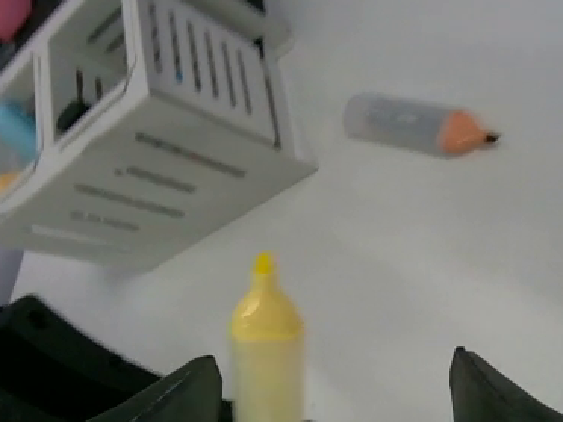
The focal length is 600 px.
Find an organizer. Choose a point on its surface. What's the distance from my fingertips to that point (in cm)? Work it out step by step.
Where the fingertips would meet: pixel (334, 367), depth ≈ 14.9 cm
Organizer: pixel (156, 62), depth ≈ 30.5 cm
Forward = object depth - fingertip depth = 30.5 - 14.9 = 15.6 cm
Right of the fingertips ≈ -9.7 cm
Down from the fingertips ≈ -13.6 cm
Distance = √(forward² + right² + down²) = √(15.6² + (-9.7)² + (-13.6)²) = 22.9 cm
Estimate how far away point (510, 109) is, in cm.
30.8
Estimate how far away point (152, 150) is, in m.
0.33
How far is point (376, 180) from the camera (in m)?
0.35
